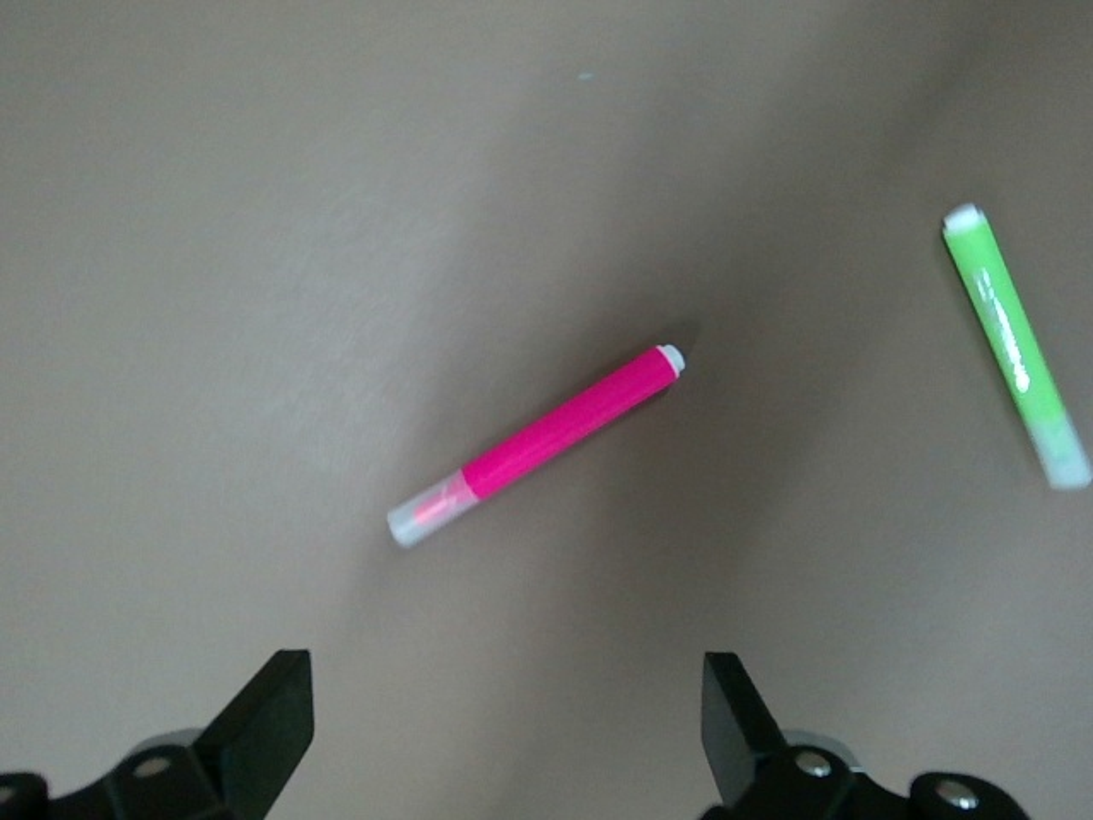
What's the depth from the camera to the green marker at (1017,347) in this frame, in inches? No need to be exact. roughly 10 inches
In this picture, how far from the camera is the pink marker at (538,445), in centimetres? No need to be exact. roughly 25 centimetres
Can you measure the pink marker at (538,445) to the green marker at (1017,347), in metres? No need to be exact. roughly 0.19 metres
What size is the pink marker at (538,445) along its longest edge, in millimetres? roughly 129 millimetres
